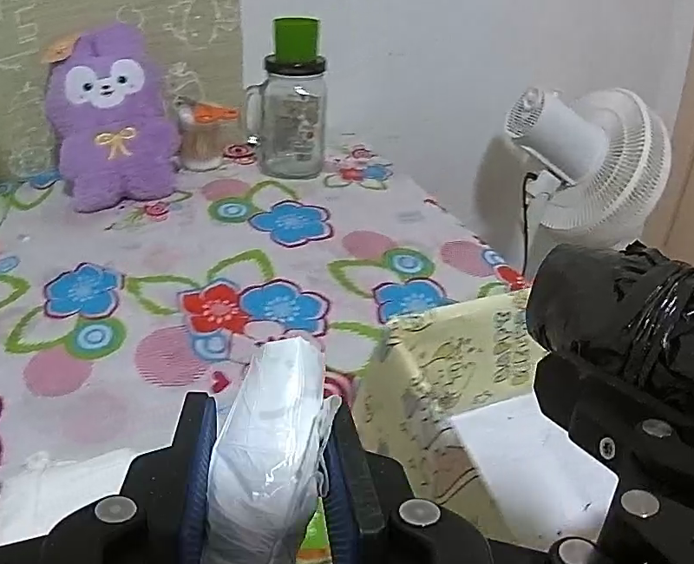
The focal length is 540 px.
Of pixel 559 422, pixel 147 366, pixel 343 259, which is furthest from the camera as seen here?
pixel 343 259

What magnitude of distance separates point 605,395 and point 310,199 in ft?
1.630

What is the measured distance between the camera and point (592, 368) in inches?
5.01

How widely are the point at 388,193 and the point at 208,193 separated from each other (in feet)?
0.680

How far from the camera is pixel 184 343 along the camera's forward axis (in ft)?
1.270

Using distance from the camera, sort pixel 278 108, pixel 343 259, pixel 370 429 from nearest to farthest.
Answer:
1. pixel 370 429
2. pixel 343 259
3. pixel 278 108

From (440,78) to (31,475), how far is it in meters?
0.785

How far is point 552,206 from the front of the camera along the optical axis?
846 millimetres

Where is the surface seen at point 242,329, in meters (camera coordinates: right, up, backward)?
(-0.080, -0.037, -0.405)

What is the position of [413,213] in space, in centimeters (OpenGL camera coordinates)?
(7.4, 7.5, -58.6)

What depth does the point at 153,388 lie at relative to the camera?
1.138ft

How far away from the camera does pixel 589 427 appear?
4.52 inches

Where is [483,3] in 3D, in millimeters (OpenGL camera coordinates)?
(237, 443, -765)

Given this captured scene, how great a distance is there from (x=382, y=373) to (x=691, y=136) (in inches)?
47.43

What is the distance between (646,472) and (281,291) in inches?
14.97

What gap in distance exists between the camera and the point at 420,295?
18.22 inches

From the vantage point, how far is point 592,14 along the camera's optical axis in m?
0.863

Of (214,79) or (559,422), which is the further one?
(214,79)

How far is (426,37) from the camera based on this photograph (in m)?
0.758

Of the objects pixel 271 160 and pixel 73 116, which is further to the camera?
pixel 271 160

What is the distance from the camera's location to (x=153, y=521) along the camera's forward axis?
0.071m

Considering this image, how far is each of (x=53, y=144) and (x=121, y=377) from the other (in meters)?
0.422

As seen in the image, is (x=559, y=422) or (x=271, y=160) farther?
(x=271, y=160)
